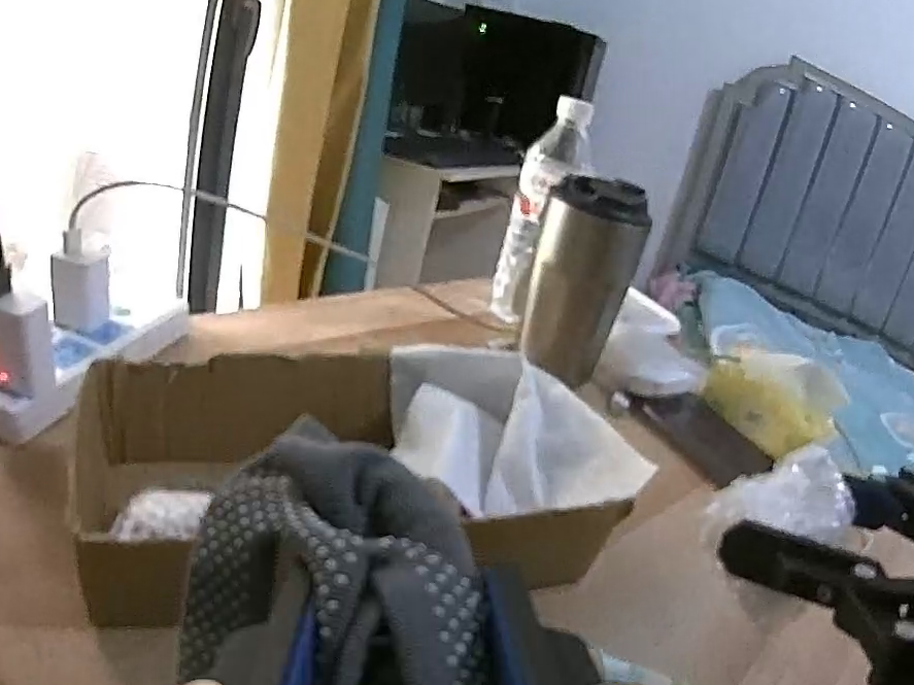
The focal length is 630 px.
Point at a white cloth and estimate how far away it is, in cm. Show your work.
Pixel: (556, 453)
Edges: (395, 431), (615, 431)
Span in pixels = 615 - 395 = 220 px
Real span ~ 12.0 cm
Distance = focal length * real span / span in pixels = 630 * 12.0 / 220 = 34.4 cm
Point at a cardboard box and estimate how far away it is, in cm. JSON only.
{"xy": [178, 425], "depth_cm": 33.1}
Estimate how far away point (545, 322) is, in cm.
49.5
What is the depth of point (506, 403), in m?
0.36
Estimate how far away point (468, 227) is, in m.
1.63
